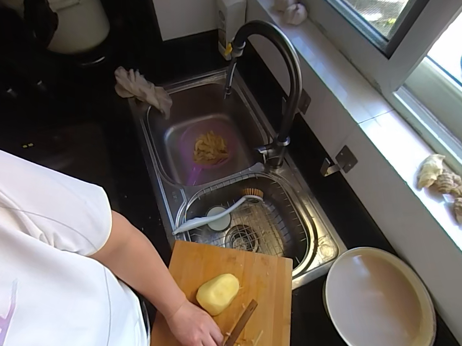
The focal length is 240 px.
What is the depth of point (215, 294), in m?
0.489
